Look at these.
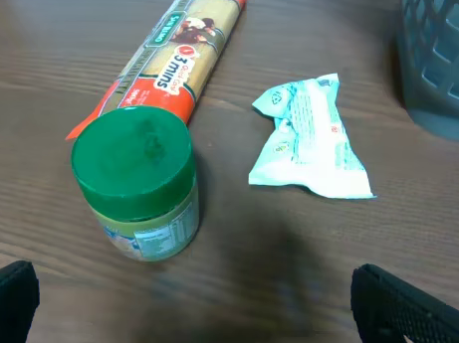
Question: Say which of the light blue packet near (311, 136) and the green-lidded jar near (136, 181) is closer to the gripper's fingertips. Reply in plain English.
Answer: Looks like the green-lidded jar.

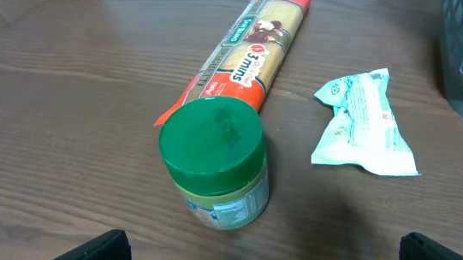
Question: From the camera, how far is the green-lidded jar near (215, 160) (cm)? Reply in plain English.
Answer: That's 16.0 cm.

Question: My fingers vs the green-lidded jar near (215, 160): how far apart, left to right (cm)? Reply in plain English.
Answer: Should be 2.7 cm left.

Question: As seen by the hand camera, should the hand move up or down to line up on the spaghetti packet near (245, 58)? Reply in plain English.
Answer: Up, in the image.

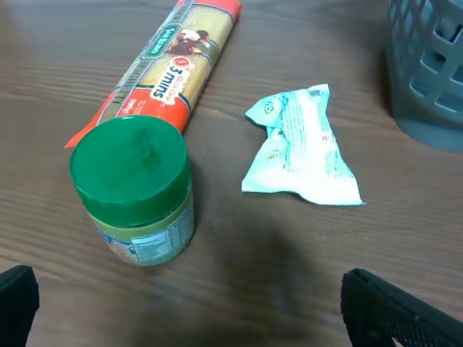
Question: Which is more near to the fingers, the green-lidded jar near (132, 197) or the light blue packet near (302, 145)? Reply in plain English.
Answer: The green-lidded jar — that one's closer.

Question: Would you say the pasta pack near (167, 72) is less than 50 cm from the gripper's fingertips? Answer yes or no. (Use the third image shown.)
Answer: yes

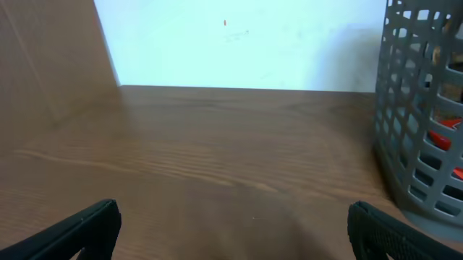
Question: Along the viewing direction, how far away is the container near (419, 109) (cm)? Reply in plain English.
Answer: Close to 21.3 cm.

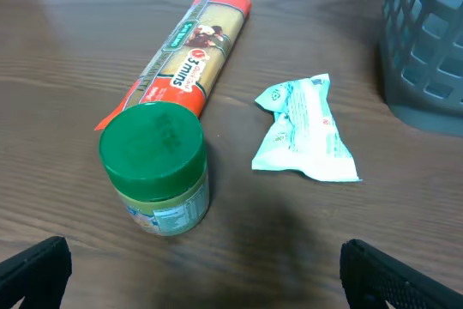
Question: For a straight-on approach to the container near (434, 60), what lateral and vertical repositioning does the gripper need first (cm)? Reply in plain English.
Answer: Go 18.4 cm right and 4.3 cm up.

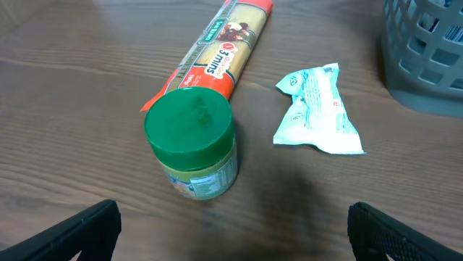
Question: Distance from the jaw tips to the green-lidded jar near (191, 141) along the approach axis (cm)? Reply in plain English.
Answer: 6.9 cm along the approach axis.

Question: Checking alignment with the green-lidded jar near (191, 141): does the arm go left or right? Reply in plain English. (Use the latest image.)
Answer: Left, I think.

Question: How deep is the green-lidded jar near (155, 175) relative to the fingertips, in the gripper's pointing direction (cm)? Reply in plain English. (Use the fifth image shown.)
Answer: About 6.4 cm along the axis.

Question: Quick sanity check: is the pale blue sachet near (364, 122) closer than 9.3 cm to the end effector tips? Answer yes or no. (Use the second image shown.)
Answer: no

